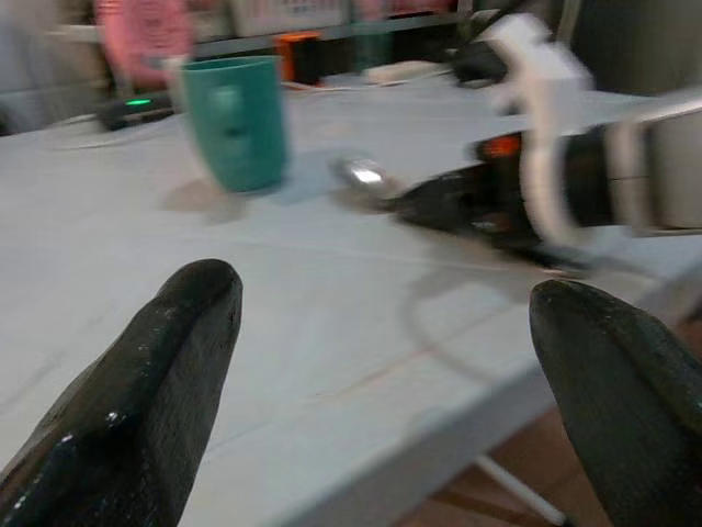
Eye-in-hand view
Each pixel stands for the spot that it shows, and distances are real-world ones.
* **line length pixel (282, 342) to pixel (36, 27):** 109.0 cm
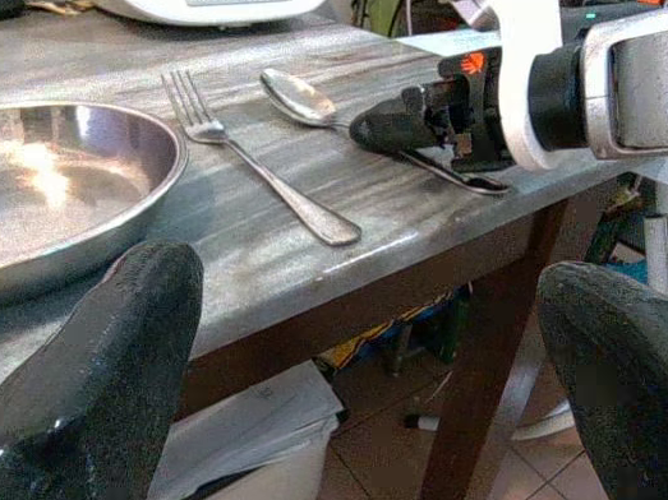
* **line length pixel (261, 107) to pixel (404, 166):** 13.1 cm
